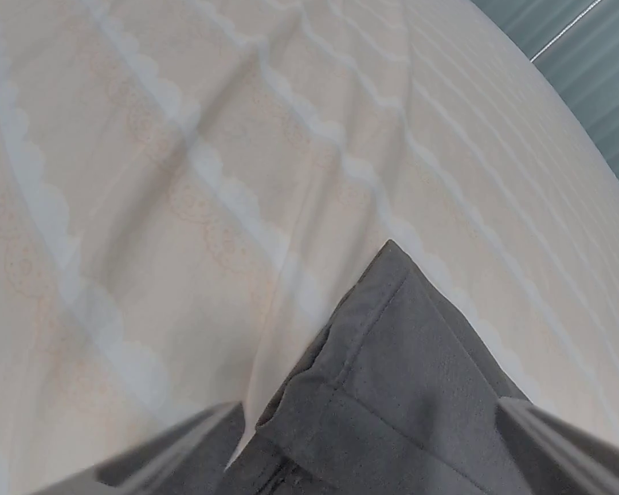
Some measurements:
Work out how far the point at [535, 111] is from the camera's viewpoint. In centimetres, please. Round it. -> 45 centimeters.
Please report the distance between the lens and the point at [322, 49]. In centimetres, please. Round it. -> 23 centimeters.
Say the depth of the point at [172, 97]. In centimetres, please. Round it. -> 15 centimeters.
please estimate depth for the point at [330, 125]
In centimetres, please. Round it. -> 19 centimeters.
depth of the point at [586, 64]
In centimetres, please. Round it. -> 81 centimeters.
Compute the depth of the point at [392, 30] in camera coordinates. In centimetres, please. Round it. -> 30 centimeters.
